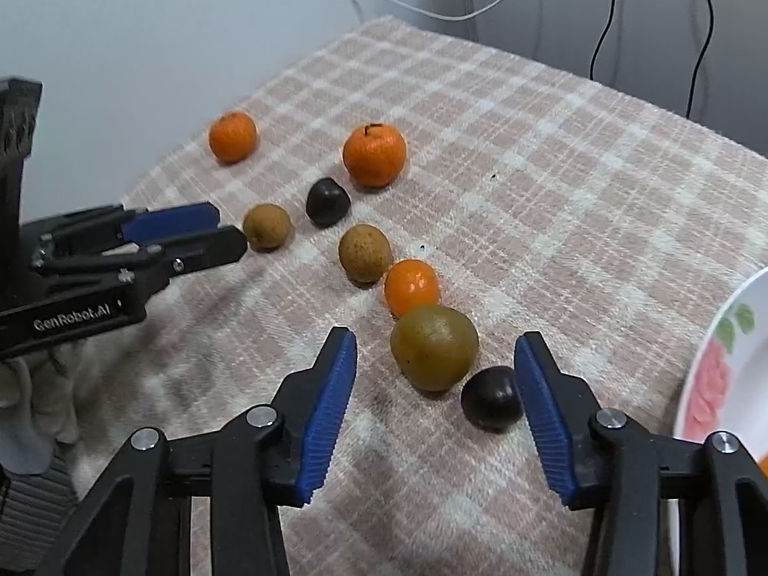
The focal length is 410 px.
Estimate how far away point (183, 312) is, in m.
0.20
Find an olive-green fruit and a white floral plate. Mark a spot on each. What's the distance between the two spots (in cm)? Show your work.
Olive-green fruit: at (433, 339), depth ≈ 14.2 cm
White floral plate: at (762, 378), depth ≈ 11.9 cm
Offset across the image ≈ 13.9 cm
Depth offset = 14.2 − 11.9 = 2.3 cm
Straight-line distance = √(offset across the image² + depth offset²) = √(13.9² + 2.3²) = 14.1 cm
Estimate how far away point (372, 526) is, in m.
0.12
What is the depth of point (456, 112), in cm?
26.8
